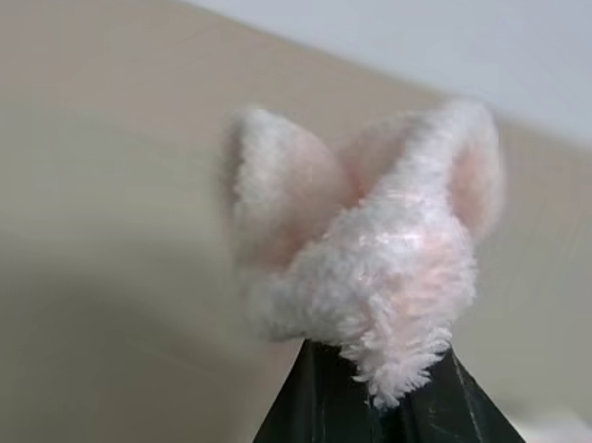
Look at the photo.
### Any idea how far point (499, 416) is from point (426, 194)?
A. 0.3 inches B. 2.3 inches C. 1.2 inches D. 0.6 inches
C

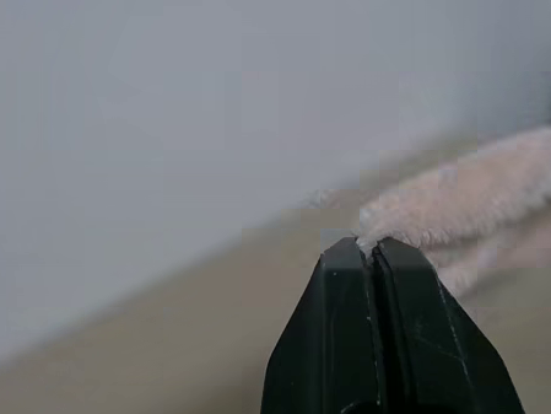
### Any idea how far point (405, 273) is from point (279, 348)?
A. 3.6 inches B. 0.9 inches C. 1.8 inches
B

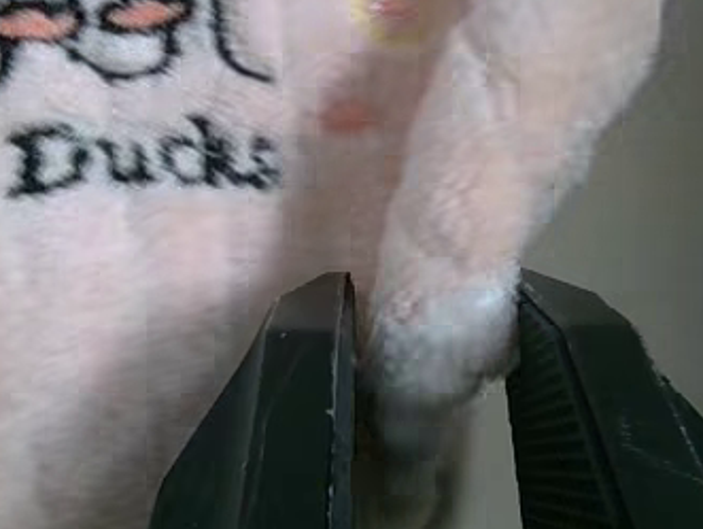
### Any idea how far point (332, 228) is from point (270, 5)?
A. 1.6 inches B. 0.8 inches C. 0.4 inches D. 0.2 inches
A

